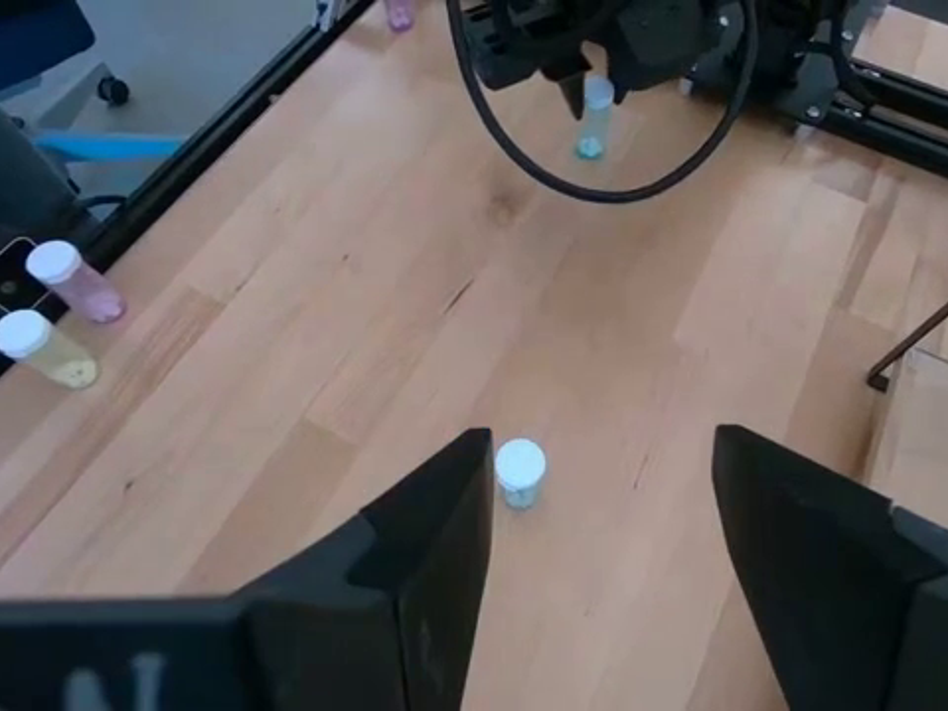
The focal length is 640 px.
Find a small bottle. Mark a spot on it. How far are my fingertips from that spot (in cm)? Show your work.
Where the fingertips would meet: pixel (613, 456), depth ≈ 10.9 cm
Small bottle: pixel (60, 267), depth ≈ 38.1 cm
Forward = object depth - fingertip depth = 38.1 - 10.9 = 27.2 cm
Right of the fingertips ≈ -30.8 cm
Down from the fingertips ≈ -6.7 cm
Distance = √(forward² + right² + down²) = √(27.2² + (-30.8)² + (-6.7)²) = 41.6 cm
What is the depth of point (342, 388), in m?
0.418
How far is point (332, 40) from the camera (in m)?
0.571
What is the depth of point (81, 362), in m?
0.401
